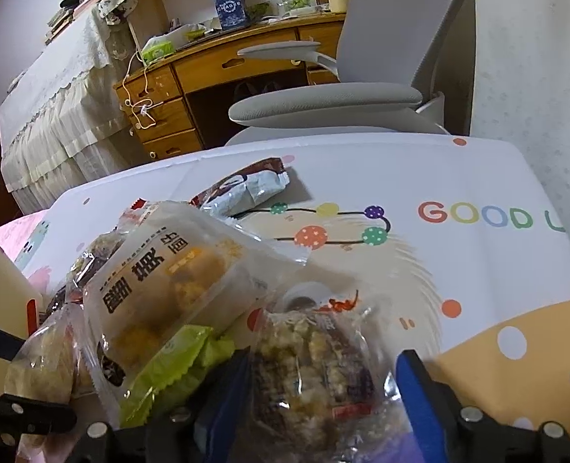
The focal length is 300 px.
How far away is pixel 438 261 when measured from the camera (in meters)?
0.148

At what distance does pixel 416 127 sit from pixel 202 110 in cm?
105.4

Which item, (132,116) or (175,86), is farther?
(132,116)

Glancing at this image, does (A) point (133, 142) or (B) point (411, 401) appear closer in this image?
(B) point (411, 401)

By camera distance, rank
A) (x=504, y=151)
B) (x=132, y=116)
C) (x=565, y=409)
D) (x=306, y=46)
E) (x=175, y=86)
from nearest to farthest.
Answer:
(x=565, y=409) < (x=504, y=151) < (x=306, y=46) < (x=175, y=86) < (x=132, y=116)

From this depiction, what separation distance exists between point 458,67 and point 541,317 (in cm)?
42.7

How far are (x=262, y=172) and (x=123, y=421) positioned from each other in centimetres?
18.1

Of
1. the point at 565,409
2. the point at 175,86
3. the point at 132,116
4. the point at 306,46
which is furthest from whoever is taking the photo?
the point at 132,116

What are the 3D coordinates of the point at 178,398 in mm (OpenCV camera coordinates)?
(-35, 49, 78)

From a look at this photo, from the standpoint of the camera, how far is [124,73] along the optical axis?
1.165 metres

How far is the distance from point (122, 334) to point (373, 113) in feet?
1.095

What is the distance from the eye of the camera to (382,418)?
0.100 meters

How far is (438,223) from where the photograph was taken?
167 millimetres

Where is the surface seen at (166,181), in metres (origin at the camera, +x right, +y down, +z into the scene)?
(-0.125, -0.055, 0.295)

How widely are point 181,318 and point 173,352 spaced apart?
3.6 cm

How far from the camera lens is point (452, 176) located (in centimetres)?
19.6

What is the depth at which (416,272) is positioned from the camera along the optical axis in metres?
0.146

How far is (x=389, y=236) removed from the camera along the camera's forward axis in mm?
169

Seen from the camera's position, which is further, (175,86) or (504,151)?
(175,86)

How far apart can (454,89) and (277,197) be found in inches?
15.76

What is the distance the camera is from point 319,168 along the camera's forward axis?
23.6cm

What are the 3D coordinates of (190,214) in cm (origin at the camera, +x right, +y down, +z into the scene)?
(-5.3, -1.0, 16.2)

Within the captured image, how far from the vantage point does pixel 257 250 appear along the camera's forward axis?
14.0cm
